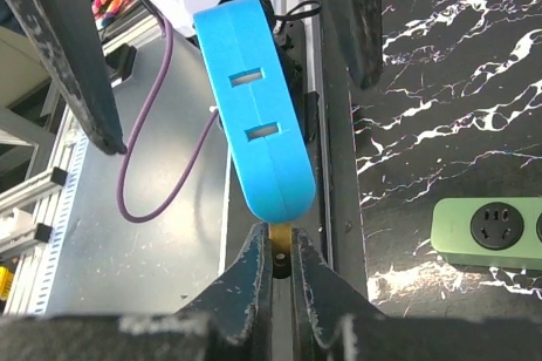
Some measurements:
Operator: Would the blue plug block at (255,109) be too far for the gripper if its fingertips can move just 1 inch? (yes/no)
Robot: Yes
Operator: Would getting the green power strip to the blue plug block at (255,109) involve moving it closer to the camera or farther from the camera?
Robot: closer
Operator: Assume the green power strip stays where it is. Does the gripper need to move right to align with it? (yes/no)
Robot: Yes
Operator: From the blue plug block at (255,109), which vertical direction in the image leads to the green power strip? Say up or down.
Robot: down
